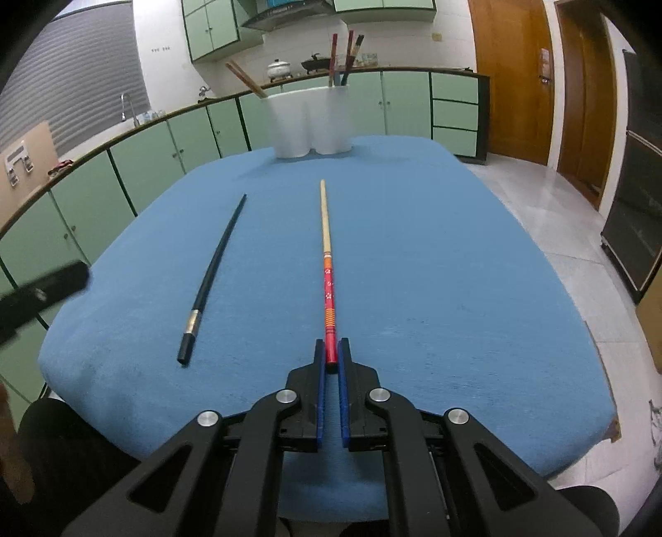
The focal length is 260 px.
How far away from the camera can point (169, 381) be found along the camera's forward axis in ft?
0.40

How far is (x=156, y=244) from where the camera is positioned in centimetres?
25.7

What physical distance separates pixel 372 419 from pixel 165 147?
1869 mm

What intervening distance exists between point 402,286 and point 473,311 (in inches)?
1.88

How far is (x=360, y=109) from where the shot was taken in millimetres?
1657

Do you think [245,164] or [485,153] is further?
[485,153]

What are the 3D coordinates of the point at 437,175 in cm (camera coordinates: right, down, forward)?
(13.6, -13.6, 28.6)

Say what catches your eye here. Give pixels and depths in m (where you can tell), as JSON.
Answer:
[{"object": "silver band", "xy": [194, 321]}, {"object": "long red-and-cream patterned chopstick", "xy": [326, 264], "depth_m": 0.178}, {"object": "blue cloth-covered tabletop", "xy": [455, 269], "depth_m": 0.162}]

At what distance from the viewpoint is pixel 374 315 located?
14.4 cm

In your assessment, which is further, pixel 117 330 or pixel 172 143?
pixel 172 143

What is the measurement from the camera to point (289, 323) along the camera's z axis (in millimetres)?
147

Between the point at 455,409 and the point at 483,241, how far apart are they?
0.16 meters

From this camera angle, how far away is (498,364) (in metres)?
0.11

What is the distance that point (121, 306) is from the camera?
0.18 m

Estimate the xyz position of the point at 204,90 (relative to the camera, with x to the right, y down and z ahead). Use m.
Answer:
(-1.288, -1.932, 1.780)

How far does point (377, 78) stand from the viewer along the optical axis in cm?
143.5

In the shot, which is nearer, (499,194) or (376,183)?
(376,183)

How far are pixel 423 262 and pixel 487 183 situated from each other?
1.71 m
